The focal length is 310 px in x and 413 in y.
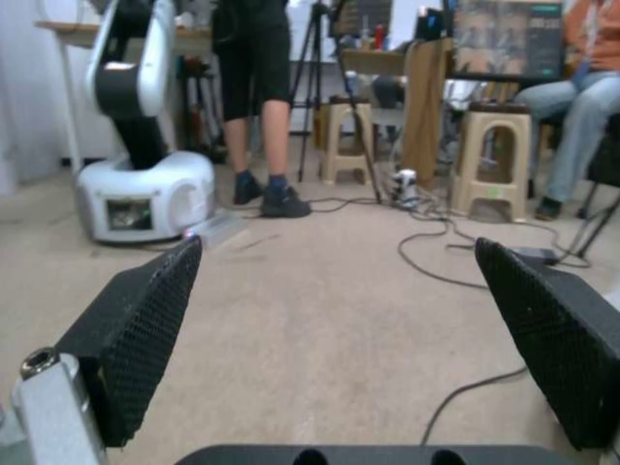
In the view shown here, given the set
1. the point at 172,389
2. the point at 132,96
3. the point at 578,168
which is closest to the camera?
the point at 172,389

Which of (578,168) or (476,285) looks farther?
(578,168)

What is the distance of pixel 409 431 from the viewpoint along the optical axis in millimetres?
556

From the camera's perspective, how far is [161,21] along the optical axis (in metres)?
1.036

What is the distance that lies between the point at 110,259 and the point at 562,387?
107.8 cm

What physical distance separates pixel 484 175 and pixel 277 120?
1027 mm

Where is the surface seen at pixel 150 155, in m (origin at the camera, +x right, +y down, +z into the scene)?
(-0.540, -0.195, 1.066)

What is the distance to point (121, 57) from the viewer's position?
3.372ft

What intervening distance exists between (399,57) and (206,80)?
3.995ft

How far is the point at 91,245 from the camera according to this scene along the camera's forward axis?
1006mm

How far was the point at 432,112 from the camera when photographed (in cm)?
171.6

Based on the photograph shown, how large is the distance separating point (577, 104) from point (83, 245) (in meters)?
1.981

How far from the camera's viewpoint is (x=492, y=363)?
2.249ft

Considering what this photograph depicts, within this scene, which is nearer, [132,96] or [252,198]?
[132,96]

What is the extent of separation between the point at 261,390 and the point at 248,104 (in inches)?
39.66

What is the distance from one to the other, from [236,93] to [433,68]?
105.8 centimetres

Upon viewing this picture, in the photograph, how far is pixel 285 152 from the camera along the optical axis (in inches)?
51.44

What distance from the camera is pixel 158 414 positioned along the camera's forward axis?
52.5 cm

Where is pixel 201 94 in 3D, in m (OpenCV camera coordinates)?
(-0.653, -0.620, 1.890)

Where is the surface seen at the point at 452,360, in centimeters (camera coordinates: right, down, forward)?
(31.4, 21.2, 68.7)

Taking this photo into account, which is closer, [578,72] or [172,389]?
[172,389]

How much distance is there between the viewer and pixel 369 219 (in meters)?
1.330

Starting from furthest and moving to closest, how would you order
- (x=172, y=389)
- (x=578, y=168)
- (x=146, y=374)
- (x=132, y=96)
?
(x=578, y=168) → (x=132, y=96) → (x=172, y=389) → (x=146, y=374)
